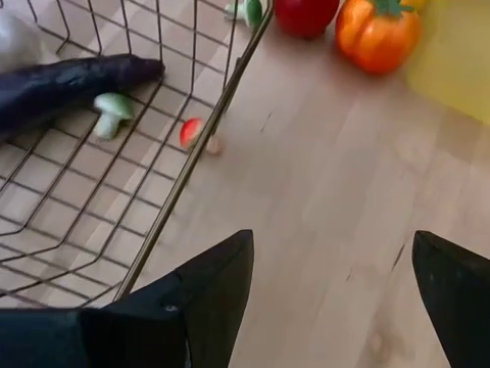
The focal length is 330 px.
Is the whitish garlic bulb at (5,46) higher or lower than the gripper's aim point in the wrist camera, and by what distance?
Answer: up: 0.070 m
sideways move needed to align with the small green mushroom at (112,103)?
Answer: left: 0.157 m
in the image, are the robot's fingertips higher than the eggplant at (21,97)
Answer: no
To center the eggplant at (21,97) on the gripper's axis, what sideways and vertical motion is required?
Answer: left: 0.202 m, then up: 0.036 m
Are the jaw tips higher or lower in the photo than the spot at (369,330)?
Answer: higher
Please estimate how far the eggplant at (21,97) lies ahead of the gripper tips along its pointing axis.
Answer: approximately 0.139 m
